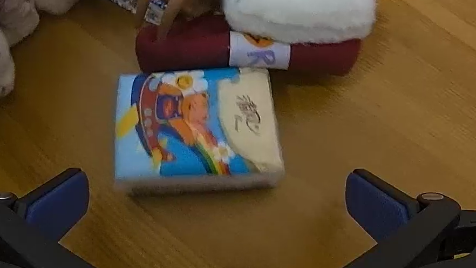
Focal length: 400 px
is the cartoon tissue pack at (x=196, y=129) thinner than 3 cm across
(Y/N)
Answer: N.
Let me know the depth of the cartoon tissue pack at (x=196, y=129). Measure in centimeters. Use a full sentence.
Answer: From the viewpoint of this photo, the cartoon tissue pack at (x=196, y=129) is 15.9 cm away.
